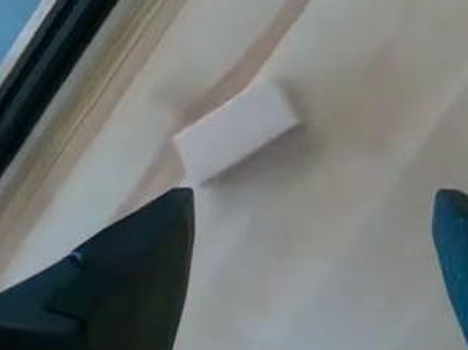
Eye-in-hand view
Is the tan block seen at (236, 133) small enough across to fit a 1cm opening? No.
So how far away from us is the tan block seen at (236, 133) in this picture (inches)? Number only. 10.4
